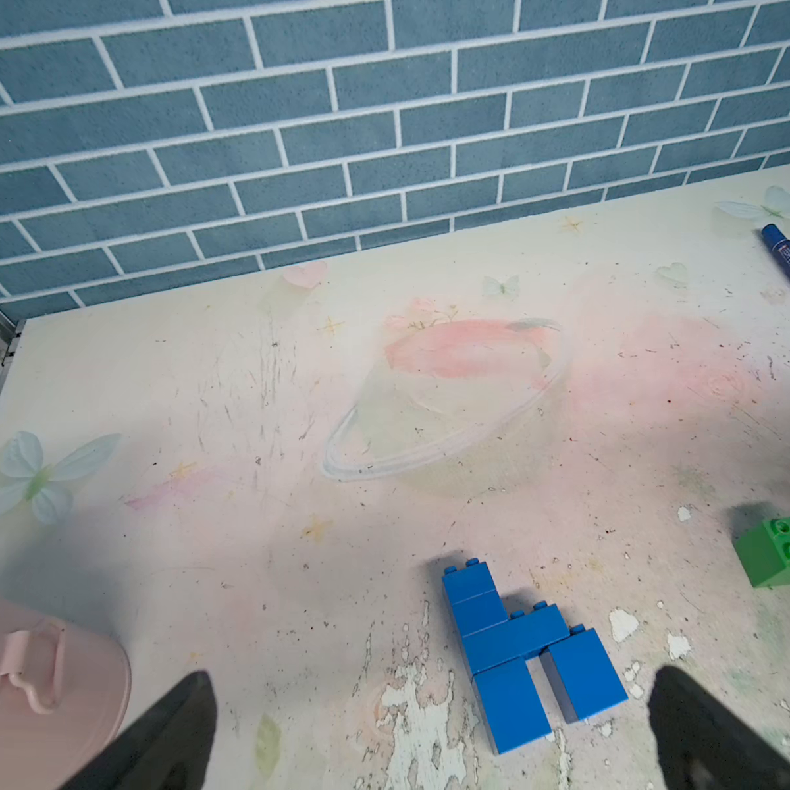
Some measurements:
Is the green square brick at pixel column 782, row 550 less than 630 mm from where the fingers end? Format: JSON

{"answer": true}

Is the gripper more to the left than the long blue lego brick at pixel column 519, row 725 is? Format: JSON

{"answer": true}

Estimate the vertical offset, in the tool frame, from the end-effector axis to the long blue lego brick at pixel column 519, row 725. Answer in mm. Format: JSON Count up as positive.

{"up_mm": -165}

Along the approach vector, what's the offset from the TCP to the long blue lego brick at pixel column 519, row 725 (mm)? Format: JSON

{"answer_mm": 87}

